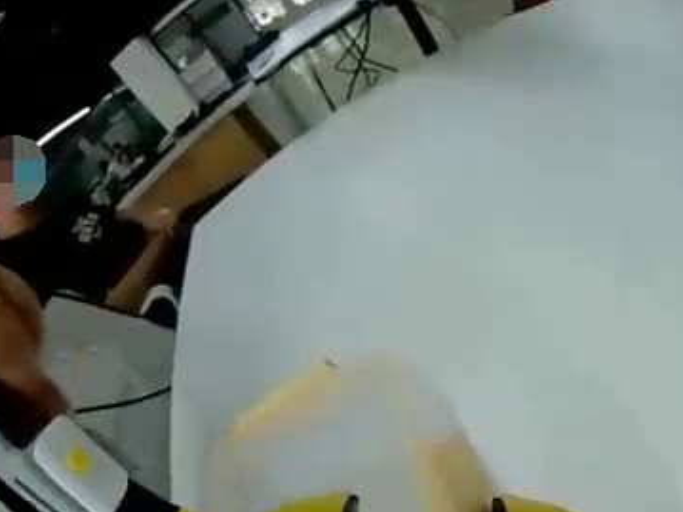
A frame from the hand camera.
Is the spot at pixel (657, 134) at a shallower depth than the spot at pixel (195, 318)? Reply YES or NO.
YES
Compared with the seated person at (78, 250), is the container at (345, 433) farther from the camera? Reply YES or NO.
NO
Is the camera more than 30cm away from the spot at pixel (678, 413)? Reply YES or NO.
NO
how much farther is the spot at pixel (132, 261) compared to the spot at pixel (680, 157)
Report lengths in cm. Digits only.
76.6
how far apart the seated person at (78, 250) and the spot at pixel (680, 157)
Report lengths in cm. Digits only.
112.1
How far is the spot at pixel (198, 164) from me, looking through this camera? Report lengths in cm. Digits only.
186.9
